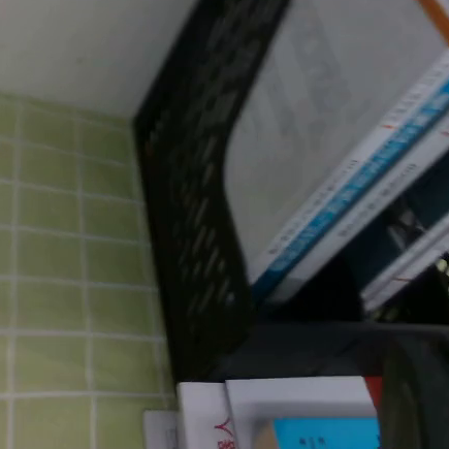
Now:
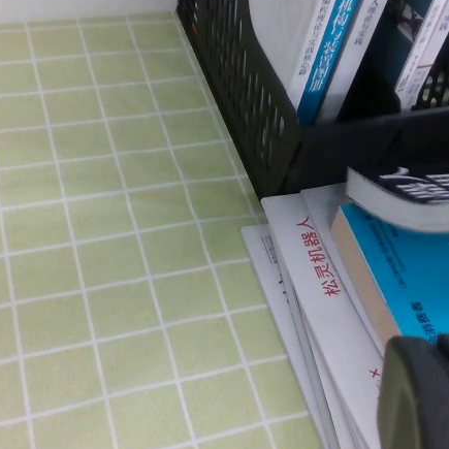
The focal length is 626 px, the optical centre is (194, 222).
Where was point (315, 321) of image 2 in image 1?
out of view
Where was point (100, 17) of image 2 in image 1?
[44, 103]
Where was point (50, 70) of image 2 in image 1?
out of view
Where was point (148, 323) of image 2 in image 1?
out of view
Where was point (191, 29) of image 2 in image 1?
[144, 147]
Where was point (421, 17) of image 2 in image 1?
[423, 228]
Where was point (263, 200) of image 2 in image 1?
[182, 385]
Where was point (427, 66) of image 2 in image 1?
[404, 280]
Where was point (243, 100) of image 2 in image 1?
[186, 251]
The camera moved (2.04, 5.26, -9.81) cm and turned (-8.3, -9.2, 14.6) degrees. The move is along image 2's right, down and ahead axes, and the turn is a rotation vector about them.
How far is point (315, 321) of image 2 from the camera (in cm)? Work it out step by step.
Same point in image 1: out of view, so can't triangulate
Estimated depth ≈ 43.5 cm
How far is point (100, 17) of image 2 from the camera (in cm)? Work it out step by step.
Same point in image 1: (44, 103)
Lens distortion: small
With the camera's turn undone = (44, 103) rotated by (8.3, 9.2, -14.6) degrees = (106, 41)
Shift in y = 41 - 17 = 24 px
Pixels from centre = 41 - 222 = -181 px
Depth = (focal length * move down - pixels from centre * move ahead) / shift = (626 * 5.26 - (-181) * (-9.81)) / 24 = (3292.76 - 1775.61) / 24 = 1517.15 / 24 = 63.2 cm
